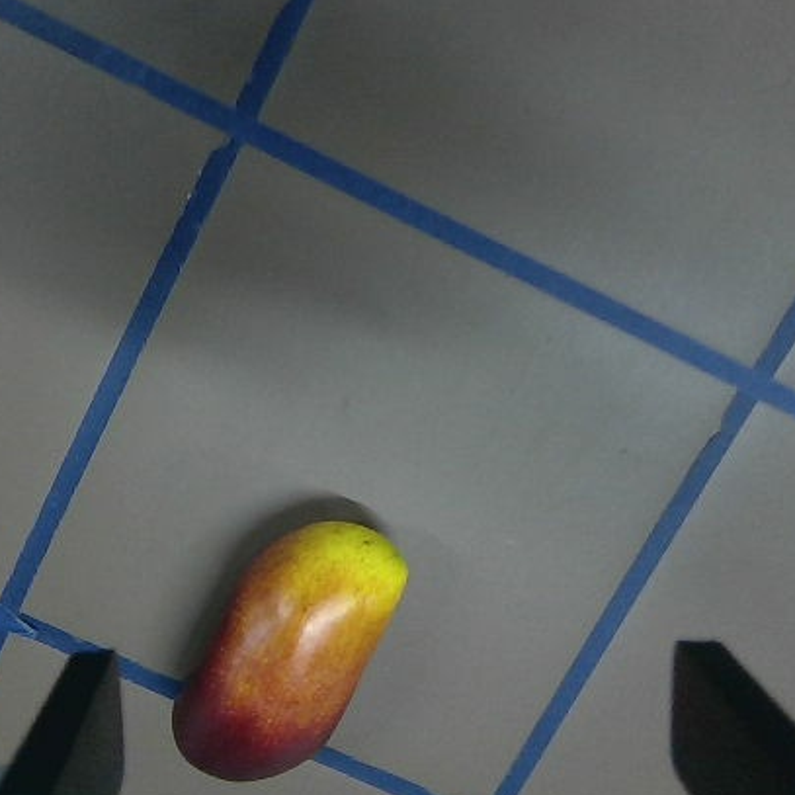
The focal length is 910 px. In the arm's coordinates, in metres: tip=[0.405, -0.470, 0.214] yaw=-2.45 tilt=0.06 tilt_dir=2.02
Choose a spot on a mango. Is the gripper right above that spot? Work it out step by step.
Mango: pixel (264, 700)
Spot straight below the gripper: (360, 388)
Offset right in the image ≈ -0.039 m
Offset up in the image ≈ -0.109 m
Image right, in the arm's axes = (cos(yaw), sin(yaw)) = (cos(-2.45), sin(-2.45)) = (-0.770, -0.638)
Image up, in the arm's axes = (-sin(yaw), cos(yaw)) = (0.638, -0.770)
Move = offset right × image right + offset up × image up = -0.039 × (-0.770, -0.638) + (-0.109) × (0.638, -0.770) = (-0.040, 0.109) m
Goal = tip + move = (0.405, -0.470) + (-0.040, 0.109) = (0.365, -0.361) m
Length of the move = √((-0.040)² + 0.109²) = 0.116 m
Lined up (within 0.02 m)? 0.116 ≥ 0.02, so no
